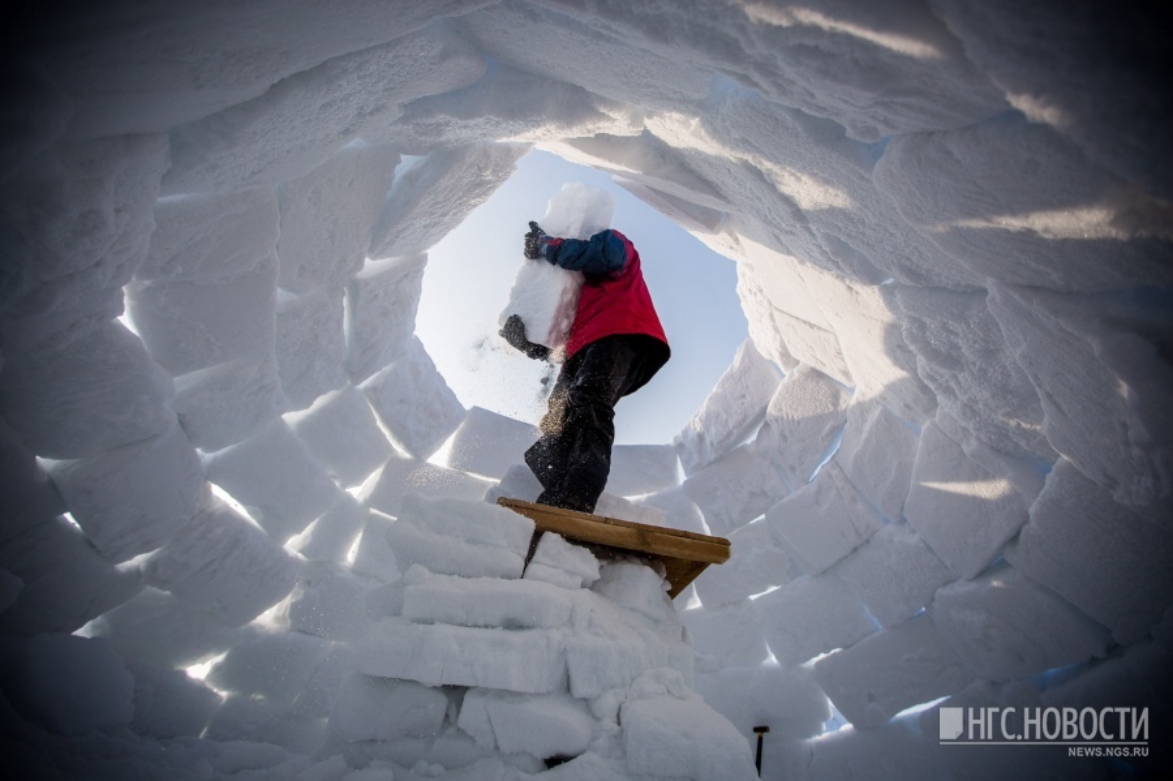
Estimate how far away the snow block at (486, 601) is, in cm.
117.2
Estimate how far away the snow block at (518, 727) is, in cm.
106.7
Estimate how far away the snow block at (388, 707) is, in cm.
110.8
